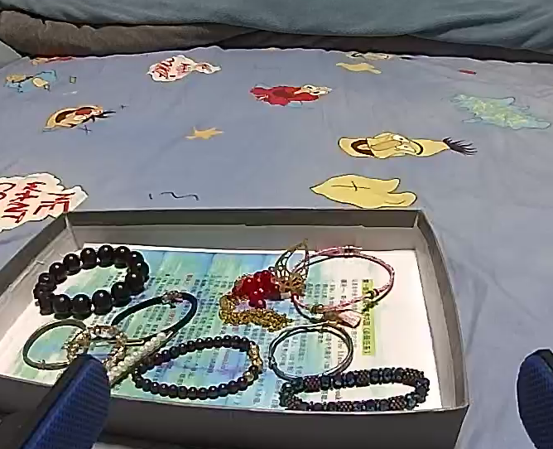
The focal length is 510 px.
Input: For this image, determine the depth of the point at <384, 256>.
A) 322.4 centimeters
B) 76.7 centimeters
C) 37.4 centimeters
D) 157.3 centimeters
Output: C
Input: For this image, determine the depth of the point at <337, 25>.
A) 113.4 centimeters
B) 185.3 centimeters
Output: A
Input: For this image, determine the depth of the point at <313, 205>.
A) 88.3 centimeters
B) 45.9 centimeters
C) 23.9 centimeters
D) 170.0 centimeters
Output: B
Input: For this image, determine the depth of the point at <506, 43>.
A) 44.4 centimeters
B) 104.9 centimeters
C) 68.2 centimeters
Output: B
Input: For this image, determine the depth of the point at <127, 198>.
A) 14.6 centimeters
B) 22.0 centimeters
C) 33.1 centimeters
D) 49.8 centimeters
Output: D
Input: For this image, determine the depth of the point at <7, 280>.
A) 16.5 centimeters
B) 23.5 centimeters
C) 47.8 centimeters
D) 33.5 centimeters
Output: D
